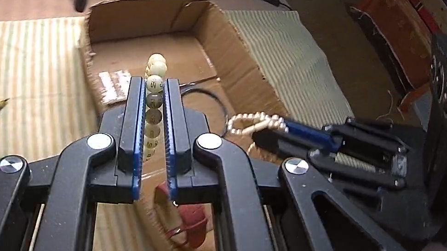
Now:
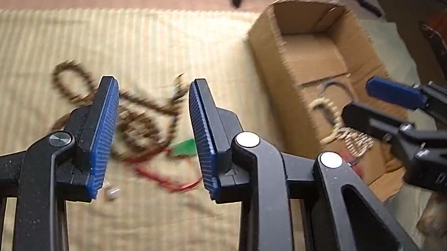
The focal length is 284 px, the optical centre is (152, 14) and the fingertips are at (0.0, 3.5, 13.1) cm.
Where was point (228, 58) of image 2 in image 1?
[54, 69]
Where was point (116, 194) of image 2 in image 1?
out of view
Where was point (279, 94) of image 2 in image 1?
[99, 110]
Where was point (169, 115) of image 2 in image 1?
out of view
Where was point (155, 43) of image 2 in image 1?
out of view
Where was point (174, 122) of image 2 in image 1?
out of view
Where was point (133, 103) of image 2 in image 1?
out of view
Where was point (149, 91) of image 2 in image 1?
out of view
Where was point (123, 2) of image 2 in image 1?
out of view
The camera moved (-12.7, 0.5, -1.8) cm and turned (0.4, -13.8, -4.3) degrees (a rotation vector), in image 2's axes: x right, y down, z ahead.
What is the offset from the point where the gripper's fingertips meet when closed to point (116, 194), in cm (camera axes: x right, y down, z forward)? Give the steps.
In image 1: out of view, so can't triangulate
Depth by eye ≈ 20.1 cm
Right of the camera ≈ -3.0 cm
Down from the camera ≈ 15.0 cm
Offset = (right, down, depth) − fingertips = (-3.0, 15.0, 20.1) − (0.0, 3.5, 13.1) = (-3.0, 11.5, 7.0) cm
Between the fingers? no
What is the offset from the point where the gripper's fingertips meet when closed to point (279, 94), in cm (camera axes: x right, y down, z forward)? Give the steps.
In image 1: (99, 110)
Lens distortion: too large to triangulate
Depth by eye ≈ 26.9 cm
Right of the camera ≈ 13.5 cm
Down from the camera ≈ 8.5 cm
Offset = (right, down, depth) − fingertips = (13.5, 8.5, 26.9) − (0.0, 3.5, 13.1) = (13.5, 5.0, 13.8) cm
Between the fingers? no
